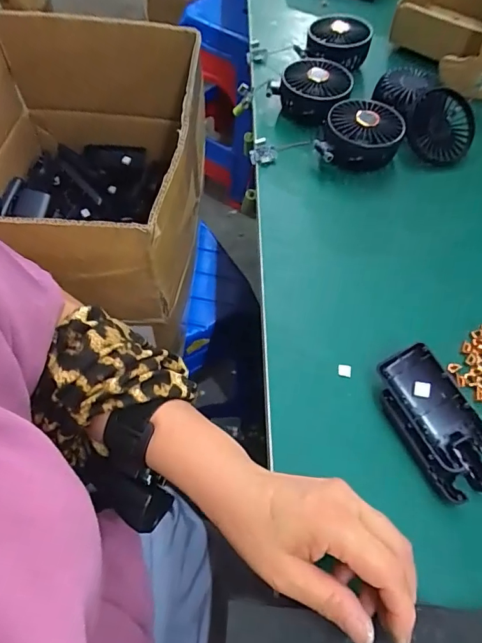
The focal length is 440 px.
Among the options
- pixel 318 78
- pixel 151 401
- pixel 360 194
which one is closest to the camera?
pixel 151 401

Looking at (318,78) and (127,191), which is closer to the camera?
(318,78)

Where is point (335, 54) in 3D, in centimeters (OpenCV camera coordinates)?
(12.5, -35.1, 57.6)

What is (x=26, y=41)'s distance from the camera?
595 mm

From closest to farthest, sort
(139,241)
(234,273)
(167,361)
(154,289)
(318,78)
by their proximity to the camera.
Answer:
(167,361) → (139,241) → (154,289) → (318,78) → (234,273)

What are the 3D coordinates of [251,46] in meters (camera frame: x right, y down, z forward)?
(0.015, -0.393, 0.626)

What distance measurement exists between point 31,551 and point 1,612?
2.4 cm

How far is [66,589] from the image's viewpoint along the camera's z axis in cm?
20.8

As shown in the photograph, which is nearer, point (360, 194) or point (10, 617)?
point (10, 617)

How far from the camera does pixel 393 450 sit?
35.4 centimetres

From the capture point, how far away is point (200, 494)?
278 mm

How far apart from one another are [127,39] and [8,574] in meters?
0.60

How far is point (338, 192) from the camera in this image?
0.48 metres

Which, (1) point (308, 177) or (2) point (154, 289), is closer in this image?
(2) point (154, 289)

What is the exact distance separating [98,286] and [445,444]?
1.088 feet

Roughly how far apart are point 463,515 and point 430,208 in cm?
28.8

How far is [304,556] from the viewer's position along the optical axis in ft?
0.82

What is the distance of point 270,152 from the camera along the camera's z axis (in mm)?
518

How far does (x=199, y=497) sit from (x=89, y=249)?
0.23m

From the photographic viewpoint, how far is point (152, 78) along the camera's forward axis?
59.9 centimetres

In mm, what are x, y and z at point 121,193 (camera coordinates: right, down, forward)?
(-194, -208, 712)

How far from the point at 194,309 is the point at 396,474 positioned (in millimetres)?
407

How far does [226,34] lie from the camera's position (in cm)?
113.1
